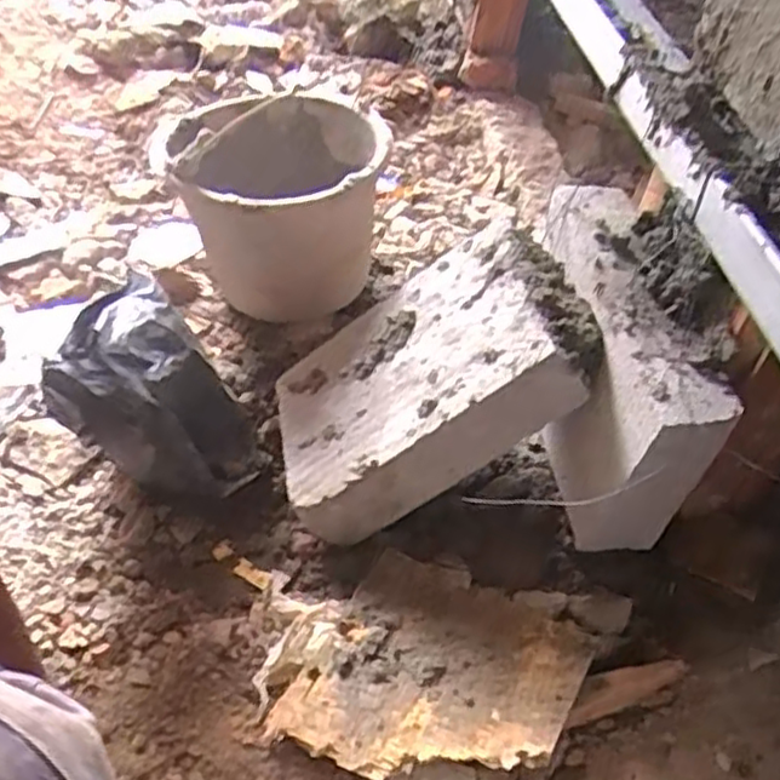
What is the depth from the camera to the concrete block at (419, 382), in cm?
76.6
